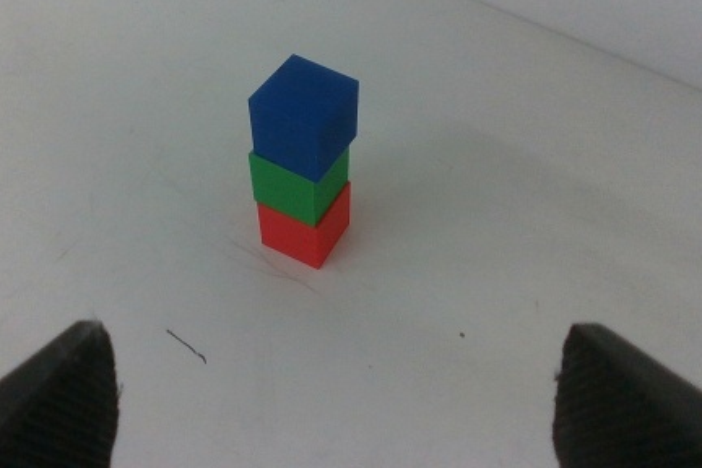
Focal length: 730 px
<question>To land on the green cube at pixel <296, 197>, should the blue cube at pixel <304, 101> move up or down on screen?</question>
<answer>down</answer>
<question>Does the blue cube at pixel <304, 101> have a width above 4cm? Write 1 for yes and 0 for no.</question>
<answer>1</answer>
